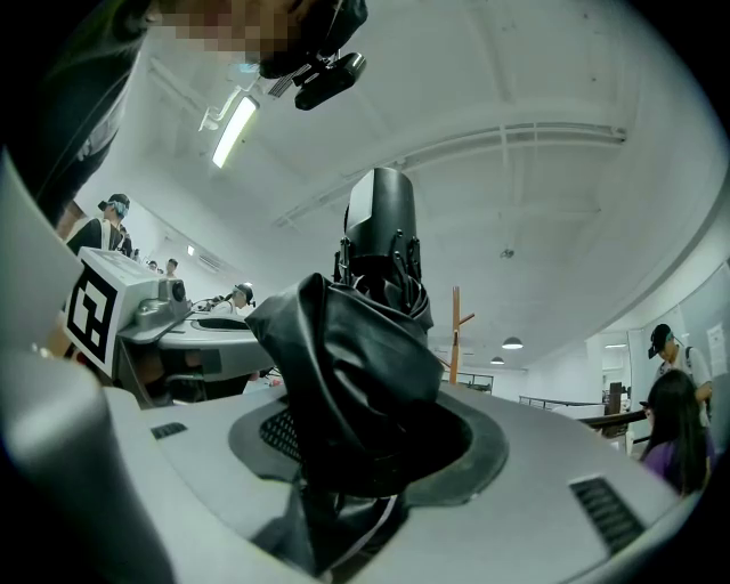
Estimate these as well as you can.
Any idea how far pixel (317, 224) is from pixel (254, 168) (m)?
1.50
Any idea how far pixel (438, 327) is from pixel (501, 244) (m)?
4.25
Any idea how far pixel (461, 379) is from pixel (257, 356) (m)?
8.63
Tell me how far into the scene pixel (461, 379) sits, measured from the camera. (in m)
6.58
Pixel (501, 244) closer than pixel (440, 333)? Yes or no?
yes
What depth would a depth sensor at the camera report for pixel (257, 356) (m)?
0.12
